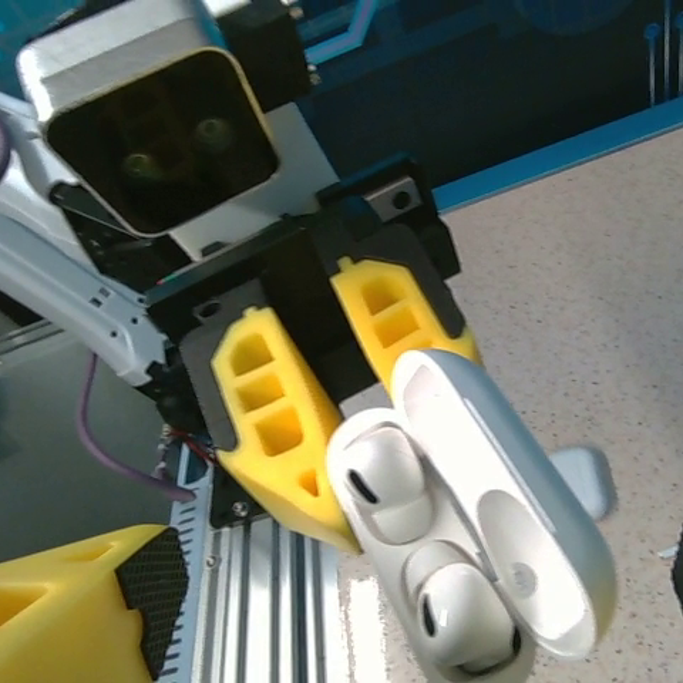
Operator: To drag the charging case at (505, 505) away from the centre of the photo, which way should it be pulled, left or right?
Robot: right
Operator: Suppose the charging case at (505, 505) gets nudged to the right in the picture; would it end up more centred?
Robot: no
